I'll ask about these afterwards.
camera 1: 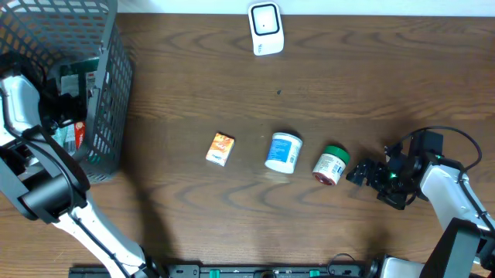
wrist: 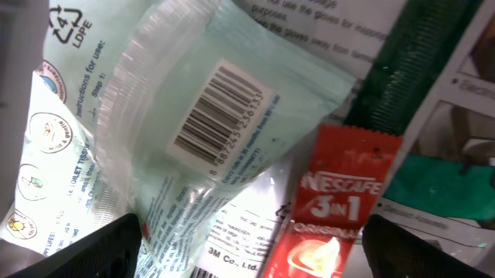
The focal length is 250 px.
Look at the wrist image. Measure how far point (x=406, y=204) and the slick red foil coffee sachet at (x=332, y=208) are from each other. 3 centimetres
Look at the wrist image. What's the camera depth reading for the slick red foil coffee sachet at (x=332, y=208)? 9 centimetres
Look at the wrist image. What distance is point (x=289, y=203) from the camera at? 10 centimetres
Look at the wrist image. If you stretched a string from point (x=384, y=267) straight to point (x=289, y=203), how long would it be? 4 centimetres
